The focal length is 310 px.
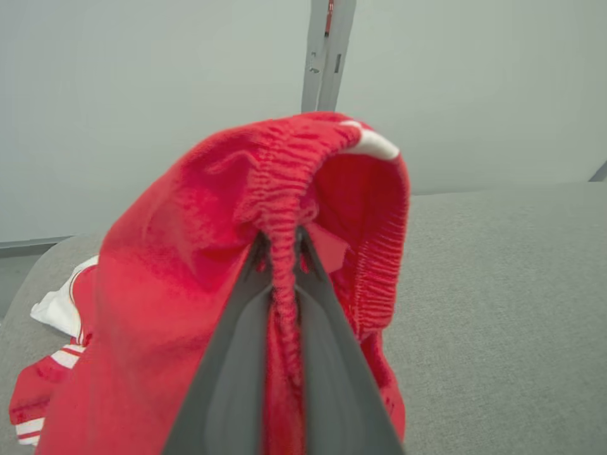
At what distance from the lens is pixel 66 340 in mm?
296

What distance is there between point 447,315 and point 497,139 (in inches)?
26.14

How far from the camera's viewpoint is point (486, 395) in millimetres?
312

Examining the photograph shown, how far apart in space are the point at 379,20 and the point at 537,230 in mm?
440

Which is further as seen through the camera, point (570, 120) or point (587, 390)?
point (570, 120)

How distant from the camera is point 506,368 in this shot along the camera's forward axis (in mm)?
332

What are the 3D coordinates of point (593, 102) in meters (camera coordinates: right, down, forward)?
(0.741, -0.320, 0.818)

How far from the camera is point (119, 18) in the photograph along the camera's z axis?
0.447 m

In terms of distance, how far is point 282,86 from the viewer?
1.961 feet

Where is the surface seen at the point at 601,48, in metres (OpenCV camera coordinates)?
(0.669, -0.402, 0.705)

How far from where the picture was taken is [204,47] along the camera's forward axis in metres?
0.512

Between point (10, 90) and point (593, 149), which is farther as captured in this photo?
point (593, 149)

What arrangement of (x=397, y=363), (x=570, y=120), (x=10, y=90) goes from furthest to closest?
(x=570, y=120) > (x=10, y=90) > (x=397, y=363)

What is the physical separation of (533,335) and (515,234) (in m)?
0.171

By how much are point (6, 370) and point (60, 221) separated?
1.739 feet

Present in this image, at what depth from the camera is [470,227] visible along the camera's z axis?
48.1 cm

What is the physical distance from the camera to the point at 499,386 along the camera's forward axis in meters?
0.319

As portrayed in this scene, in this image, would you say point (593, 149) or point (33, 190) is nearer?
point (33, 190)

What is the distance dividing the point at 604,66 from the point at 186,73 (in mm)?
950

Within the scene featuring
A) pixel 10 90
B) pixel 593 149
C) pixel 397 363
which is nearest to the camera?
pixel 397 363

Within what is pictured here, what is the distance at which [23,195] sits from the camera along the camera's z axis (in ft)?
2.023

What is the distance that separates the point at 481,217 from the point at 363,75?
349 millimetres

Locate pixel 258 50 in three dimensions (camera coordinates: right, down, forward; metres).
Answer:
(-0.081, -0.320, 0.539)
